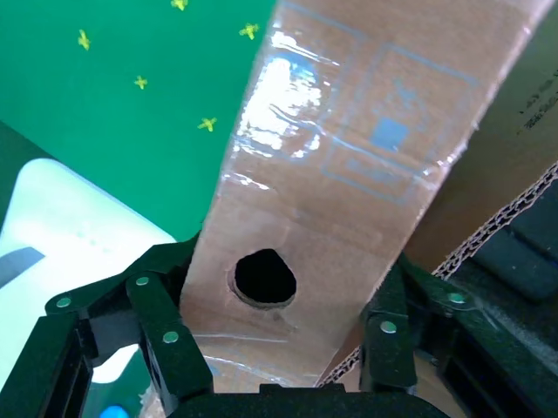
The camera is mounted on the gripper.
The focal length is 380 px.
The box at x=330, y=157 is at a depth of 94 millimetres.
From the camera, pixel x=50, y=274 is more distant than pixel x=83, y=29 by 133 millimetres.
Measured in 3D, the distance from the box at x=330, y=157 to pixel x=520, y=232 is 350 millimetres.
